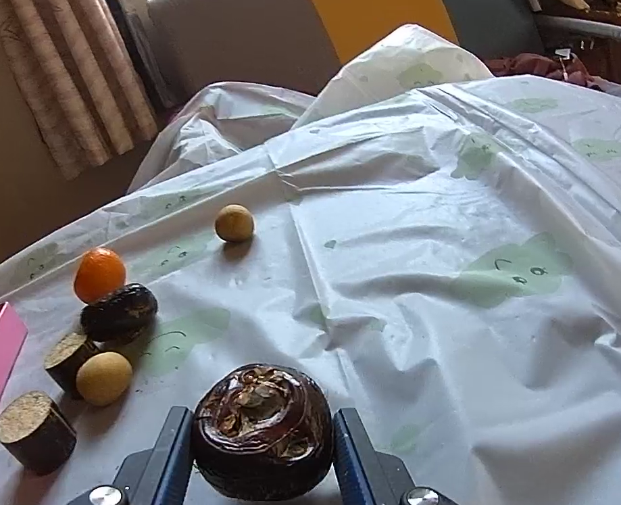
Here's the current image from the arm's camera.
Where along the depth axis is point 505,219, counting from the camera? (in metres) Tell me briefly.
From the viewpoint of this photo, point 505,219 is 0.210 m away.
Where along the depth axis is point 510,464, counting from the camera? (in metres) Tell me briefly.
From the viewpoint of this photo, point 510,464 is 0.098 m away.
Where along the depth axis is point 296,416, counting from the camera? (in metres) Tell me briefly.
From the viewpoint of this photo, point 296,416 is 0.104 m away.
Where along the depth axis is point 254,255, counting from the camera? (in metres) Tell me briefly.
From the viewpoint of this photo, point 254,255 is 0.255 m away.
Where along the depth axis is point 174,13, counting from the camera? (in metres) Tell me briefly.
From the viewpoint of this photo, point 174,13 is 0.882 m away.
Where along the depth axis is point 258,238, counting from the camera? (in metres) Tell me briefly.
From the viewpoint of this photo, point 258,238 is 0.272 m away.
